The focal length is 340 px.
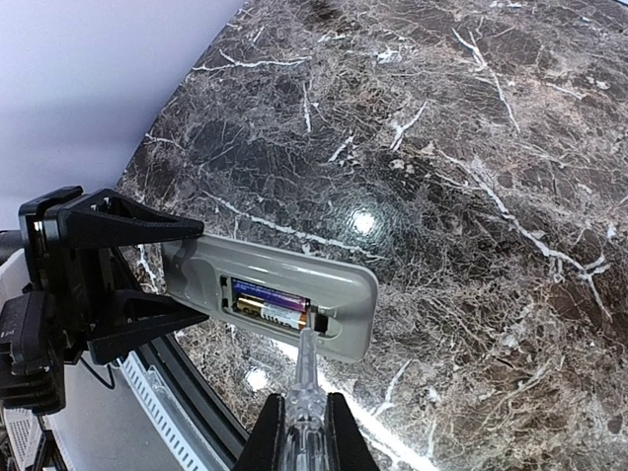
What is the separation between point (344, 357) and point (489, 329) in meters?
0.171

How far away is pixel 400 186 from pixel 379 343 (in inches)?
6.06

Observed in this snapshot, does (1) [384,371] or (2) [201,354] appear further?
(2) [201,354]

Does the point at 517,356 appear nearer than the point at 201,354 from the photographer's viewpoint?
Yes

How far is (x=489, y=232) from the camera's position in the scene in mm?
278

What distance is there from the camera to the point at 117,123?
1.848ft

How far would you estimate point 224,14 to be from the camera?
1.930 ft

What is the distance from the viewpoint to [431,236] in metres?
0.302

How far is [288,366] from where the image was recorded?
1.083 feet

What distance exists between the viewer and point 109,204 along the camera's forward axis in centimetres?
17.7

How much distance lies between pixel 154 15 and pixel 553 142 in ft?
2.225

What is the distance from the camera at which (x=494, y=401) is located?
23.7 cm

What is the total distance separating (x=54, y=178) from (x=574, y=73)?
2.742 ft

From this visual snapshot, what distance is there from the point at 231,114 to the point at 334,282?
41.4 centimetres

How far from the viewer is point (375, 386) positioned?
0.287m

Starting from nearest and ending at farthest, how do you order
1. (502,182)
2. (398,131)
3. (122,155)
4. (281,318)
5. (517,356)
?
(281,318) → (517,356) → (502,182) → (398,131) → (122,155)

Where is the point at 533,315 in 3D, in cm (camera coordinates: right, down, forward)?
(18.7, 6.8, 24.2)

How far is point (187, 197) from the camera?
47.5 cm

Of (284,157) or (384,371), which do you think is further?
(284,157)

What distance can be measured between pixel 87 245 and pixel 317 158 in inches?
11.15

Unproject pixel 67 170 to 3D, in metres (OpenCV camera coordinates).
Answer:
(-0.484, -0.129, 0.536)

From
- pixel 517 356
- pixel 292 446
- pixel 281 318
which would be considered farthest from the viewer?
pixel 517 356

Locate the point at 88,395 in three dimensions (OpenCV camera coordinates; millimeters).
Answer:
(-414, 296, 479)
